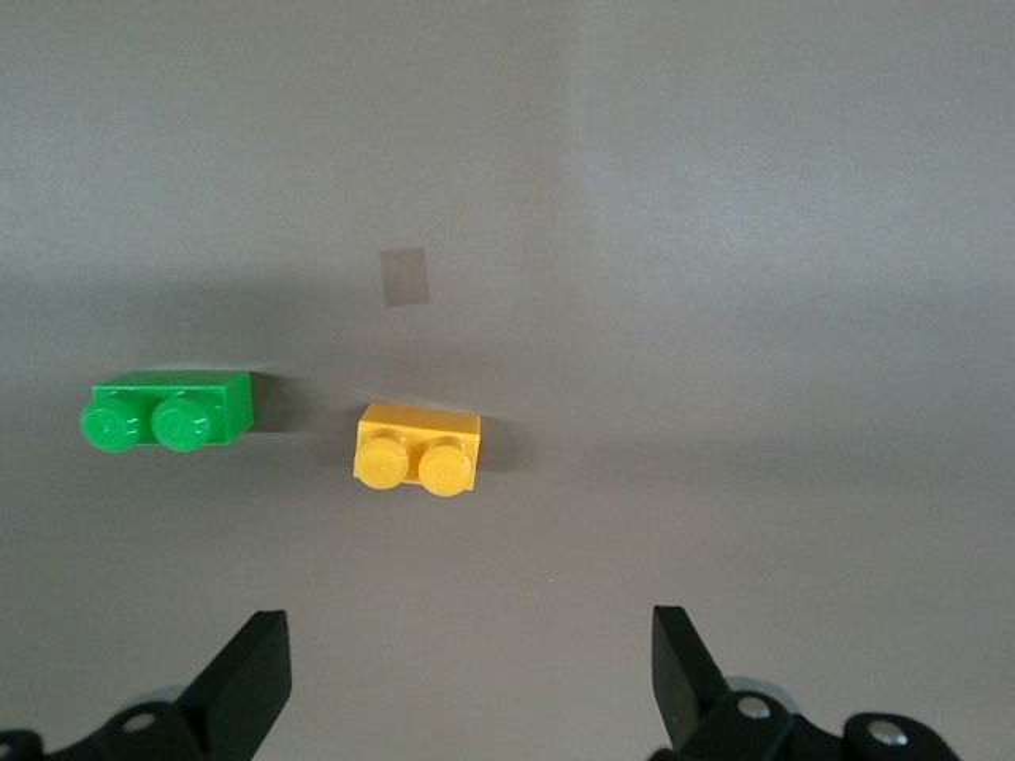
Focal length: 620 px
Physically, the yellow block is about 6 centimeters in length.
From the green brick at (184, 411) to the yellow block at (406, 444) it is 10 centimeters.
